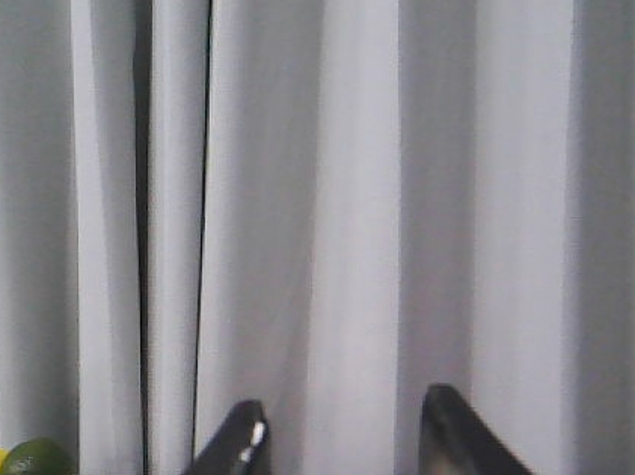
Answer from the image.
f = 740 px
Is the surface at (483, 110) in excess of 20 inches from the lens? Yes or no?
yes
What distance is the surface at (153, 266) from the camera at?
Around 31.8 inches.
How far is the surface at (634, 49) from where the picture was taken?
Roughly 28.6 inches.
At what distance from the camera does the surface at (308, 260) appear?
Roughly 32.2 inches from the viewpoint.
How far away does the surface at (216, 17) sit from the point where this was shot?
30.1 inches or so.
